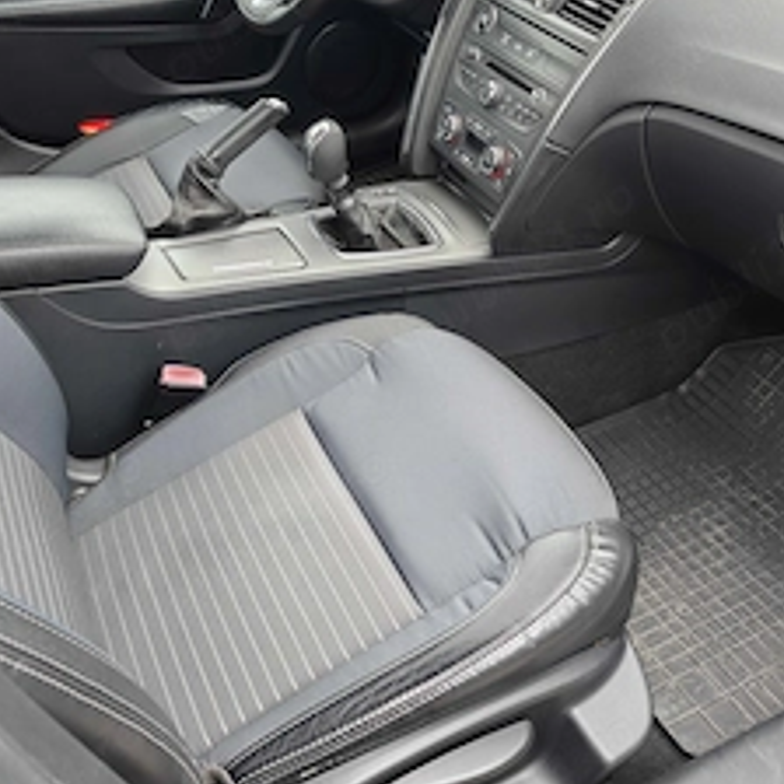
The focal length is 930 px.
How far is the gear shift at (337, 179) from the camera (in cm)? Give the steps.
Endpoints: (318, 120), (360, 250)
Actual size ≈ 17.9 cm
Size in the image = sqrt((360 - 318)^2 + (250 - 120)^2) = 137 px
Distance from the camera = focal length * actual size / size in the image = 930 * 17.9 / 137 = 121.5 cm
